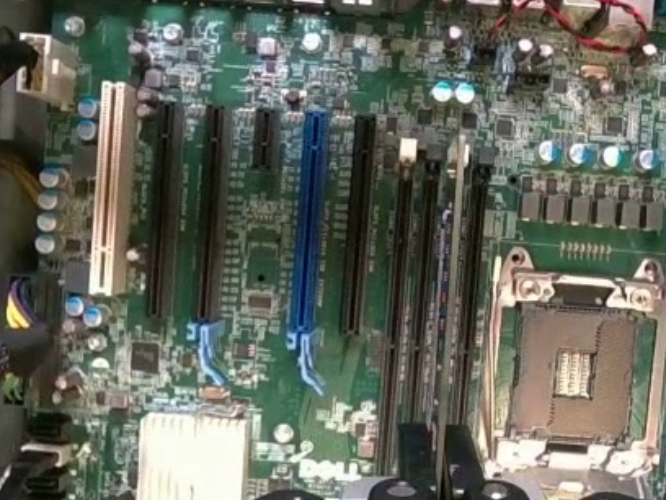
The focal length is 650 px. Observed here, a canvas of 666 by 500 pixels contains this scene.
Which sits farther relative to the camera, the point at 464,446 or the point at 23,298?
the point at 23,298

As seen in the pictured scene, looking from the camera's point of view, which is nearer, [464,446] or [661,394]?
[464,446]

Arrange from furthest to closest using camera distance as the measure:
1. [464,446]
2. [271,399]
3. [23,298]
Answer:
[271,399], [23,298], [464,446]

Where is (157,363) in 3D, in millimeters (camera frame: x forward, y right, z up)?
(280, -75, -49)

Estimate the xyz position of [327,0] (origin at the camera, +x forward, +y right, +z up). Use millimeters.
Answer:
(258, -2, 99)

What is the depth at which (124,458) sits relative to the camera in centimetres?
28.3

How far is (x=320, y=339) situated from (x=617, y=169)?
14.4 centimetres

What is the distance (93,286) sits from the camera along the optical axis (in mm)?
266

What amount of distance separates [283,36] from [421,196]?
0.089 meters

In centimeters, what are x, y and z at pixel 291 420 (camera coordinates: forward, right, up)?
(27.6, -1.7, -7.3)

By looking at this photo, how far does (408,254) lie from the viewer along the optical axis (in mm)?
269

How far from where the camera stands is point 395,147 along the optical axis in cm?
27.0

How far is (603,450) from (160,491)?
0.187m

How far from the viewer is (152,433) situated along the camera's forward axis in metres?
0.270

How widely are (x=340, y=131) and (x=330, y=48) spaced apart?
35 mm

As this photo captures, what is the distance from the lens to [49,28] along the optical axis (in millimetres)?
283

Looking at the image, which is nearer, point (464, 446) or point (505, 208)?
point (464, 446)

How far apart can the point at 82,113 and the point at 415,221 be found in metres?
0.144

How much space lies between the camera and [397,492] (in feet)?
0.365

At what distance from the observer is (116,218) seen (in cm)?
26.7

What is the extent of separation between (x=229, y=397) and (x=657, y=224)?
194 mm

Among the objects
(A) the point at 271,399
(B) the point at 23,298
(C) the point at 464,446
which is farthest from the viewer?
(A) the point at 271,399

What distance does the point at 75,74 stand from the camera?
274 mm
